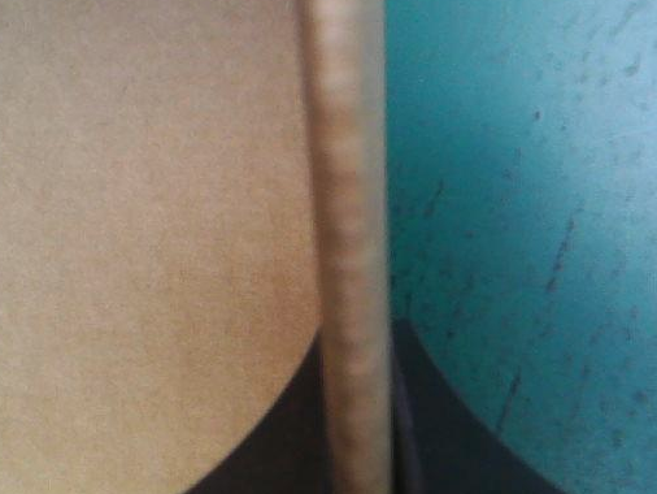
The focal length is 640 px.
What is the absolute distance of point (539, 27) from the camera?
21.8 centimetres

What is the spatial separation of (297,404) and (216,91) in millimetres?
97

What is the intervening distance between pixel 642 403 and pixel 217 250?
137mm

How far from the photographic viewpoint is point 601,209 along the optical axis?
20.6cm

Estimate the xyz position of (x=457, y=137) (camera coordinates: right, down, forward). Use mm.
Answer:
(47, -40, 228)

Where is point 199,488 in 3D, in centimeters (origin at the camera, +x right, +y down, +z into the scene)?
(-1.4, 2.6, 7.3)

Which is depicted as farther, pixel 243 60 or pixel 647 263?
pixel 647 263

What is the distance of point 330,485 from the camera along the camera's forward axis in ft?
0.239

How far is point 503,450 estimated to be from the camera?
0.262 ft

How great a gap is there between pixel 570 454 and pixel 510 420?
20 millimetres

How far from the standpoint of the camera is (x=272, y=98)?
0.161 metres

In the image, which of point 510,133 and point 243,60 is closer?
point 243,60

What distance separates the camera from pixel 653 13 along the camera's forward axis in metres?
0.202

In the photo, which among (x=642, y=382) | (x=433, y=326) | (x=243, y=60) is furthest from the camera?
(x=433, y=326)

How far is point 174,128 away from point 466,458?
0.119m

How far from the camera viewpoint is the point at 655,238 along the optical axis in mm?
199

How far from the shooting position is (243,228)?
172 mm

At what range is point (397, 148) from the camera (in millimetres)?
238

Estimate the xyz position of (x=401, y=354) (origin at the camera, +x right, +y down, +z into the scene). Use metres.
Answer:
(0.012, 0.017, 0.106)

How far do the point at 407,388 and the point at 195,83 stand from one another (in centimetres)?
10.3

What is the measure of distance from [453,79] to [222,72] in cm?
10.2

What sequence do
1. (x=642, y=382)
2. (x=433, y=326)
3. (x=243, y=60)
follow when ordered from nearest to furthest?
(x=243, y=60), (x=642, y=382), (x=433, y=326)
